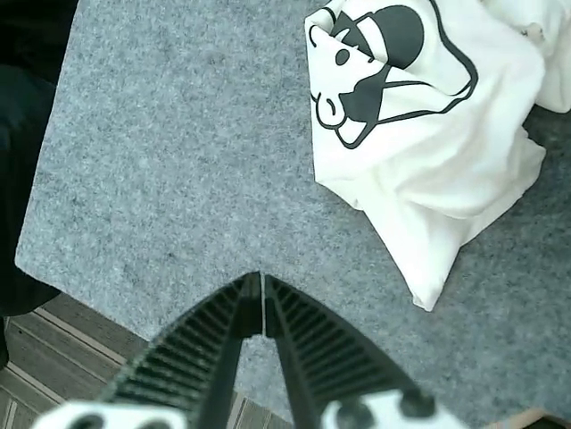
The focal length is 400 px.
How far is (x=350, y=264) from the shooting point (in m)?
0.28

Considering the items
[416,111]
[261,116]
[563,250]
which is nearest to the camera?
[416,111]

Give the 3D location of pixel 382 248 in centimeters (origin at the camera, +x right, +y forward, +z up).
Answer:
(6.7, 27.5, -2.2)

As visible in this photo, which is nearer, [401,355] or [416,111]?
[416,111]

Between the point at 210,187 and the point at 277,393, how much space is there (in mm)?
165

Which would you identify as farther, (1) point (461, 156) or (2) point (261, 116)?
(2) point (261, 116)

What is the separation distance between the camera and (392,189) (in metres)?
0.24

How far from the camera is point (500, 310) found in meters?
0.25

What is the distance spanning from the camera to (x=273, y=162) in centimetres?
29.8

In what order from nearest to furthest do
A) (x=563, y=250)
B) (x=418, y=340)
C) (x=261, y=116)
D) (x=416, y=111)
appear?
(x=416, y=111) → (x=563, y=250) → (x=418, y=340) → (x=261, y=116)

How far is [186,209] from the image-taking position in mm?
323

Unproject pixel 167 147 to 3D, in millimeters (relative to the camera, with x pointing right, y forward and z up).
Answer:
(-95, 327, 55)

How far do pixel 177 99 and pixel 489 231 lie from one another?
246 millimetres

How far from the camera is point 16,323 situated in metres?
1.36

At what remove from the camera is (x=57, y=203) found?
36.7 cm

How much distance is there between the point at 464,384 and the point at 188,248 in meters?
0.22

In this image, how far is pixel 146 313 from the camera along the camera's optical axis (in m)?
0.34

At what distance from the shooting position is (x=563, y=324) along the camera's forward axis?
0.24 m

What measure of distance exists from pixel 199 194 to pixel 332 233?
0.11 metres

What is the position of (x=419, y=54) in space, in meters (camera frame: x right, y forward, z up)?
(0.076, 0.225, 0.090)

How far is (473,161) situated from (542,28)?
0.08m

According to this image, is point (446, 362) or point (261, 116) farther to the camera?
point (261, 116)

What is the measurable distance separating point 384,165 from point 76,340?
133.0 centimetres
